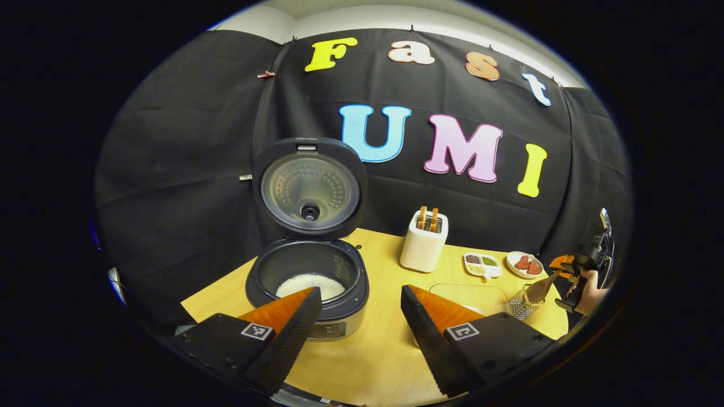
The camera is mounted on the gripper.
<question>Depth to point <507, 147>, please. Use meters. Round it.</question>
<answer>0.58</answer>
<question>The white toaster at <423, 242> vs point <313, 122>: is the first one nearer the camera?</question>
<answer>Yep.</answer>
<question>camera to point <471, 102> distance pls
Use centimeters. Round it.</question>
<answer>57</answer>
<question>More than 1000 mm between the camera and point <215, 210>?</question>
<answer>Nope.</answer>
